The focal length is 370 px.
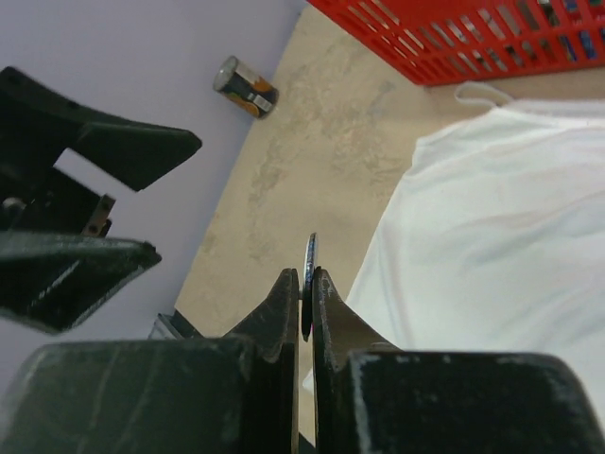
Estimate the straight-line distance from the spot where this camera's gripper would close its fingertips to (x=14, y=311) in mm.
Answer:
150

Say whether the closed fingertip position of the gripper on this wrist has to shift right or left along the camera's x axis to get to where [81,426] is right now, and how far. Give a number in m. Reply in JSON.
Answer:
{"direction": "left", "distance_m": 0.017}

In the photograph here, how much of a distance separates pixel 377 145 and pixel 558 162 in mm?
223

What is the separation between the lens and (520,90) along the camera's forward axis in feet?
1.226

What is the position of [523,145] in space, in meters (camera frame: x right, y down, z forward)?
(0.200, -0.082, 0.346)

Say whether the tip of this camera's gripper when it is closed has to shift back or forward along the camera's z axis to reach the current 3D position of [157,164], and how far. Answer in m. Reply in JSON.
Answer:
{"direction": "forward", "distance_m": 0.090}

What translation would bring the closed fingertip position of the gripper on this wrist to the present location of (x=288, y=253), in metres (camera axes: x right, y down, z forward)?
(-0.030, 0.012, 0.401)

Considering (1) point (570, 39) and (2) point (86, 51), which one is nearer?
(1) point (570, 39)

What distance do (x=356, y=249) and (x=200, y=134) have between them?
0.463 m

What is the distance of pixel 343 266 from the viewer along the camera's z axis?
46.5 centimetres

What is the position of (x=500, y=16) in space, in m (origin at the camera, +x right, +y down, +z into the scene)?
(0.157, -0.178, 0.302)

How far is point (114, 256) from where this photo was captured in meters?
0.168

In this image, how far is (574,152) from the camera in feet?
1.032

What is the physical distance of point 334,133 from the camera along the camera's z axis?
57.4 centimetres

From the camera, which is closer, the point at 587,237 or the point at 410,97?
the point at 587,237

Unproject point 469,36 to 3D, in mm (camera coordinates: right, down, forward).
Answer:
(146, -180, 338)

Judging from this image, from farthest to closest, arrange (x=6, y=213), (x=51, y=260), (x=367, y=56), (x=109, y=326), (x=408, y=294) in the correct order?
1. (x=109, y=326)
2. (x=367, y=56)
3. (x=408, y=294)
4. (x=6, y=213)
5. (x=51, y=260)

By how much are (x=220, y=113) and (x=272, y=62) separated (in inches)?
6.81

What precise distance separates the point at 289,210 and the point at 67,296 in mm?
413

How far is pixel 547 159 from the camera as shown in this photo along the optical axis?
12.92 inches

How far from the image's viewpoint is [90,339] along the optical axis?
27.80 inches

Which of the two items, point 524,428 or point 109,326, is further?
point 109,326

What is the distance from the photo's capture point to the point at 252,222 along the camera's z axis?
0.650 m

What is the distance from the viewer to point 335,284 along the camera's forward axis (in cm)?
46.3

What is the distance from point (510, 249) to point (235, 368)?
344mm

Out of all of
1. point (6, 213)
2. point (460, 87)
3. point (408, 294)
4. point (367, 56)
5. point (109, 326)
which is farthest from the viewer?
point (109, 326)
